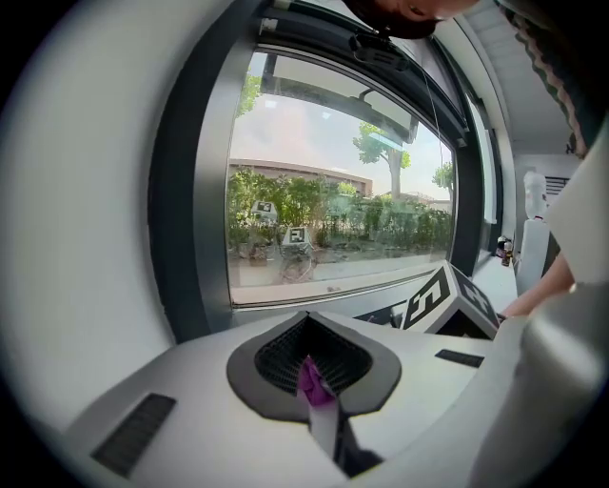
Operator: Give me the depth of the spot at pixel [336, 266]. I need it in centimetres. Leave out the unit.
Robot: 32.7
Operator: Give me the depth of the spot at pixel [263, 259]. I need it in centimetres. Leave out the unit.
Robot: 27.3
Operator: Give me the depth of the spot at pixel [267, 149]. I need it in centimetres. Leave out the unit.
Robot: 23.7
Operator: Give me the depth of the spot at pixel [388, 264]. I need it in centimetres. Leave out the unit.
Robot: 38.4
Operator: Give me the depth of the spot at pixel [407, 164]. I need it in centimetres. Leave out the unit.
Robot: 35.3
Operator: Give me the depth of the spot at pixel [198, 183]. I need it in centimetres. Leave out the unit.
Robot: 9.6
